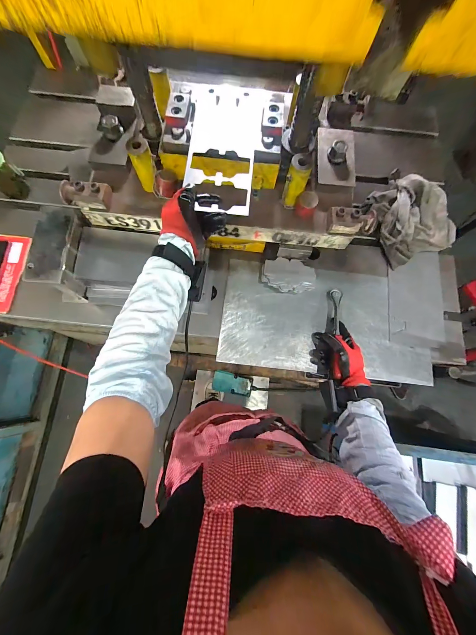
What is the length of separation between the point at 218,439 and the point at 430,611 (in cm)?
32.8

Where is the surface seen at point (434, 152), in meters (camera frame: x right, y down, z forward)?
(0.669, -0.561, 0.877)

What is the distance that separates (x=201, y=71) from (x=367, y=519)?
31.52 inches

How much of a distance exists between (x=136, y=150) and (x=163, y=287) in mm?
294

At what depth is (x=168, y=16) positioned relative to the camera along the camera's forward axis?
14.6 centimetres

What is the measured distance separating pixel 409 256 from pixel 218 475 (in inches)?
26.58

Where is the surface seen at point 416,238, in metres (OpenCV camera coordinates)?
(0.463, -0.203, 0.668)

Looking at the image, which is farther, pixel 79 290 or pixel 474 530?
pixel 474 530

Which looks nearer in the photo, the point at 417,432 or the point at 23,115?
the point at 23,115

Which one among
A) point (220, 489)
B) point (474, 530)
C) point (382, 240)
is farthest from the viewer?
point (474, 530)

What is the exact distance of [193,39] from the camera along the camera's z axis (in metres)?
0.155

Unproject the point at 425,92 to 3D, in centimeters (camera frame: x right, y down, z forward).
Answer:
(59.0, -71.1, 81.4)

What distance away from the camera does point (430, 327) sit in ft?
2.083

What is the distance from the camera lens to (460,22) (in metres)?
0.137

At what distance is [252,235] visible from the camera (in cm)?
56.6

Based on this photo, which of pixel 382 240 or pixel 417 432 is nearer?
pixel 382 240

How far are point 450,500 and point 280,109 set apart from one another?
1.637 meters

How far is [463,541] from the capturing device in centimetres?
111.0

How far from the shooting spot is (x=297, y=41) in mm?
151

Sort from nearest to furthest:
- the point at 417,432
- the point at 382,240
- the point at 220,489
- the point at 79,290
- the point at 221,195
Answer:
the point at 220,489
the point at 221,195
the point at 79,290
the point at 382,240
the point at 417,432

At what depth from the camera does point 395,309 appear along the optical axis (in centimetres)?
64.1

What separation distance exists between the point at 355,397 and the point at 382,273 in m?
0.363

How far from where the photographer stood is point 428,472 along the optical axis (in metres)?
1.204
